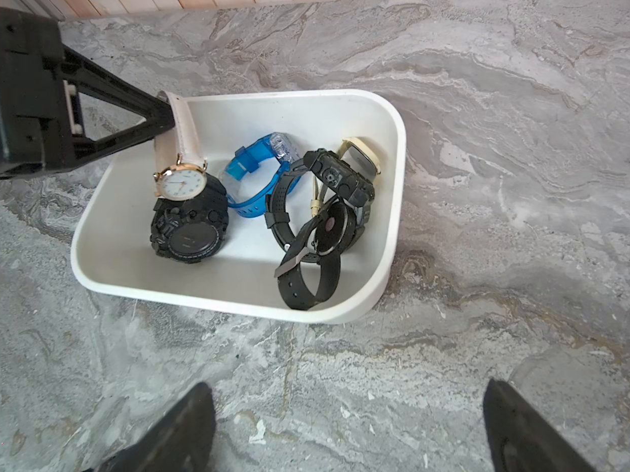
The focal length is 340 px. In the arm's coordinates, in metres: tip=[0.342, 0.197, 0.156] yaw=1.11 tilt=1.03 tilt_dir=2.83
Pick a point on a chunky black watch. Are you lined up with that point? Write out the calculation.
Chunky black watch: at (189, 224)
Spot straight below the gripper: (407, 418)
Offset right in the image ≈ -0.154 m
Offset up in the image ≈ 0.120 m
Image right, in the arm's axes = (cos(yaw), sin(yaw)) = (cos(1.11), sin(1.11)) = (0.445, 0.896)
Image up, in the arm's axes = (-sin(yaw), cos(yaw)) = (-0.896, 0.445)
Move = offset right * image right + offset up * image up = -0.154 * (0.445, 0.896) + 0.120 * (-0.896, 0.445) = (-0.176, -0.085) m
New position = tip + move = (0.342, 0.197) + (-0.176, -0.085) = (0.166, 0.112) m
Distance to move = sqrt((-0.176)^2 + (-0.085)^2) = 0.195 m
Lined up (within 0.02 m)? 0.195 >= 0.02, so no
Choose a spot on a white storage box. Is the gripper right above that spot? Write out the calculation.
White storage box: at (229, 283)
Spot straight below the gripper: (407, 418)
Offset right in the image ≈ -0.137 m
Offset up in the image ≈ 0.089 m
Image right, in the arm's axes = (cos(yaw), sin(yaw)) = (cos(1.11), sin(1.11)) = (0.445, 0.896)
Image up, in the arm's axes = (-sin(yaw), cos(yaw)) = (-0.896, 0.445)
Move = offset right * image right + offset up * image up = -0.137 * (0.445, 0.896) + 0.089 * (-0.896, 0.445) = (-0.141, -0.083) m
New position = tip + move = (0.342, 0.197) + (-0.141, -0.083) = (0.201, 0.114) m
Distance to move = sqrt((-0.141)^2 + (-0.083)^2) = 0.164 m
Lined up (within 0.02 m)? 0.164 >= 0.02, so no
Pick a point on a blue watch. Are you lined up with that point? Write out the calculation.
Blue watch: at (273, 146)
Spot straight below the gripper: (407, 418)
Offset right in the image ≈ -0.097 m
Offset up in the image ≈ 0.189 m
Image right, in the arm's axes = (cos(yaw), sin(yaw)) = (cos(1.11), sin(1.11)) = (0.445, 0.896)
Image up, in the arm's axes = (-sin(yaw), cos(yaw)) = (-0.896, 0.445)
Move = offset right * image right + offset up * image up = -0.097 * (0.445, 0.896) + 0.189 * (-0.896, 0.445) = (-0.213, -0.003) m
New position = tip + move = (0.342, 0.197) + (-0.213, -0.003) = (0.129, 0.194) m
Distance to move = sqrt((-0.213)^2 + (-0.003)^2) = 0.213 m
Lined up (within 0.02 m)? 0.213 >= 0.02, so no
